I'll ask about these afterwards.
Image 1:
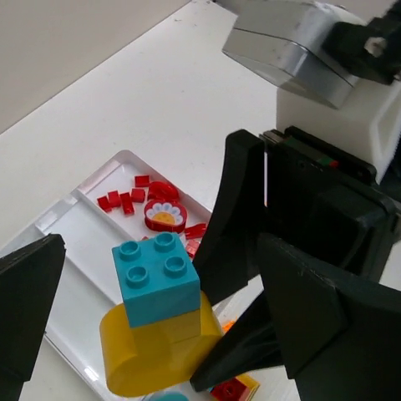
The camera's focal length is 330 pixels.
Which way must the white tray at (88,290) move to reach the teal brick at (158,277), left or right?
right
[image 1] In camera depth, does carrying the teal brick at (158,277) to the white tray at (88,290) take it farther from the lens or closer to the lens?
farther
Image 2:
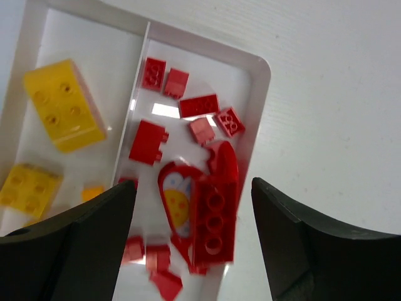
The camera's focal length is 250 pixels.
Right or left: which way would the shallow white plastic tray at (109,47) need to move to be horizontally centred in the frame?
right
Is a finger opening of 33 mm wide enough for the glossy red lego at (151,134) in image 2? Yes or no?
Yes.
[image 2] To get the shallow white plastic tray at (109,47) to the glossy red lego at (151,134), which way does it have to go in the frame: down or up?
down
